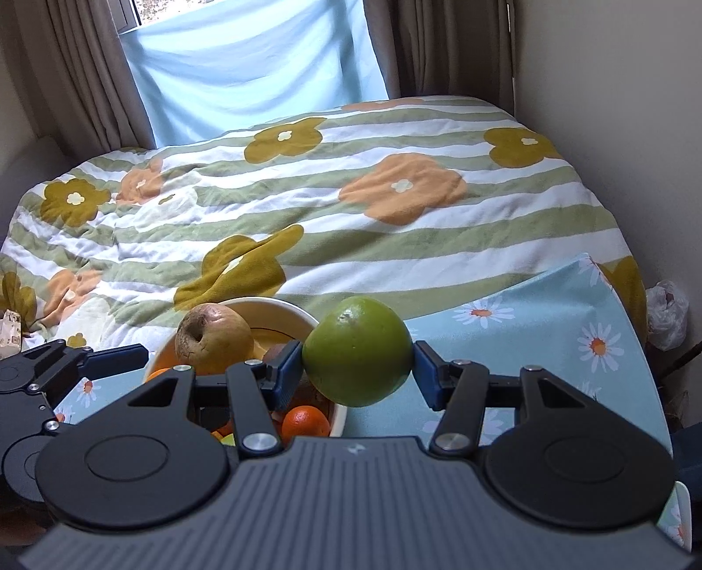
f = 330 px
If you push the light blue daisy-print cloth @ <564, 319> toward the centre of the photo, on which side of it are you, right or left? Right
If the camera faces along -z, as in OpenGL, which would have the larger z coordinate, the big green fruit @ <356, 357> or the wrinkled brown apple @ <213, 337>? The big green fruit
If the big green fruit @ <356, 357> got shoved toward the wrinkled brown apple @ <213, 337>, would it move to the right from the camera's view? No
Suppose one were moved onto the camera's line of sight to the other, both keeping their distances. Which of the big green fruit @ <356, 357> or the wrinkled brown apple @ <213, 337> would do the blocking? The big green fruit
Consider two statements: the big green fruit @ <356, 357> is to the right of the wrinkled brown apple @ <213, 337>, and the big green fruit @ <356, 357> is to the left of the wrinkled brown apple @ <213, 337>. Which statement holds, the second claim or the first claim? The first claim
